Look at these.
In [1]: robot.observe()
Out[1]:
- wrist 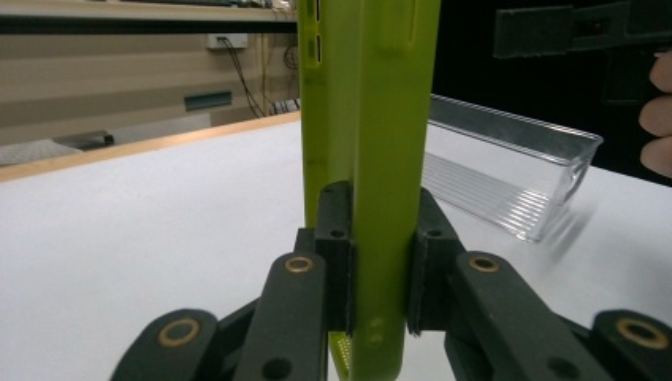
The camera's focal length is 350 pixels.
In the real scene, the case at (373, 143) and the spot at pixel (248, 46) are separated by 1621 mm, point to point.
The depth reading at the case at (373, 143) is 63 mm.
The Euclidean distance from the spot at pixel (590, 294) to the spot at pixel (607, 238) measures 90 mm.
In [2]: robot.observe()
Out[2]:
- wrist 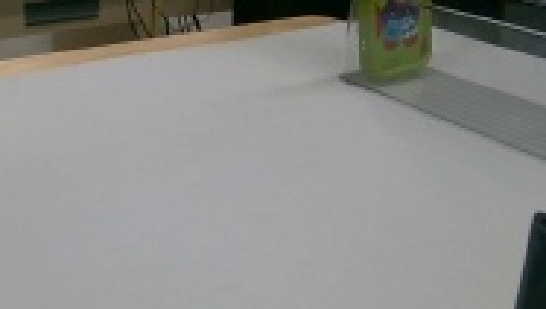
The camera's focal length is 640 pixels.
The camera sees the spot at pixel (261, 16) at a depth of 1663 mm.
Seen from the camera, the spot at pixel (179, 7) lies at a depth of 1841 mm.
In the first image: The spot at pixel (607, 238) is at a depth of 293 mm.
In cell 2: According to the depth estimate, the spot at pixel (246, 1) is 1669 mm from the camera.
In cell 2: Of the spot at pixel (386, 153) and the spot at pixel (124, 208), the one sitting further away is the spot at pixel (386, 153).
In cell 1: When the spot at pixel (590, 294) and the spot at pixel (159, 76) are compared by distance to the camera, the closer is the spot at pixel (590, 294).
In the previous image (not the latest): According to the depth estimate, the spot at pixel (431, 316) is 74 mm from the camera.
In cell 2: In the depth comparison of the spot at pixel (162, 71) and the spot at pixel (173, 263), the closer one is the spot at pixel (173, 263).
